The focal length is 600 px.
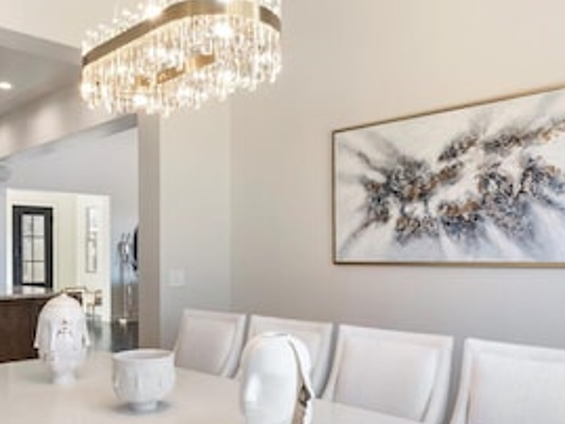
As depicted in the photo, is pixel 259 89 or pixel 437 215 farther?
pixel 259 89

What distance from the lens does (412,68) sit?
11.9 ft

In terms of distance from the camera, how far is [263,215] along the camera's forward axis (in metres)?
4.44

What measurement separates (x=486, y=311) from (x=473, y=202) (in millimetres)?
589

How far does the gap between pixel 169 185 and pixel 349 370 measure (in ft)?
7.96

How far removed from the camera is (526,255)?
10.0 ft

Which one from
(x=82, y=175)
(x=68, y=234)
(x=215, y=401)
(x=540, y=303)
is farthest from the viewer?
(x=68, y=234)

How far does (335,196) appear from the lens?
13.0ft

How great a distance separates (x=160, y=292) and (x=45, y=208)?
776 centimetres

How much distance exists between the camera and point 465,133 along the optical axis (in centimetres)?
334

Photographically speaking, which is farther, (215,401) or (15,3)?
(15,3)

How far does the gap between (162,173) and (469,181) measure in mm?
2147

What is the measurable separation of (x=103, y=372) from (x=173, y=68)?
4.42 feet

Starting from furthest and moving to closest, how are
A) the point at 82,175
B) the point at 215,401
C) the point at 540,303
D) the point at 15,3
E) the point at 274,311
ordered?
the point at 82,175
the point at 274,311
the point at 15,3
the point at 540,303
the point at 215,401

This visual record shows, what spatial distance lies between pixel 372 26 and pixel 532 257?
175cm

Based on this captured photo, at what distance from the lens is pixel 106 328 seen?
959cm

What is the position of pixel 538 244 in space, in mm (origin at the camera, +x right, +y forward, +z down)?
(1273, 3029, 173)

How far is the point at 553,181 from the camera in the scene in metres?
2.99

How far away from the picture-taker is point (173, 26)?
2.20 metres

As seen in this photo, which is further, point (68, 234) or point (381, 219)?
point (68, 234)

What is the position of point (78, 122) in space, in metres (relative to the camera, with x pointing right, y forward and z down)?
(-2.07, 6.09, -0.88)

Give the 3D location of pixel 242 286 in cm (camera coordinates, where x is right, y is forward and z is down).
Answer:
(-31, 453, 58)

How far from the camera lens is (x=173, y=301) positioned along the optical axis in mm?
4305
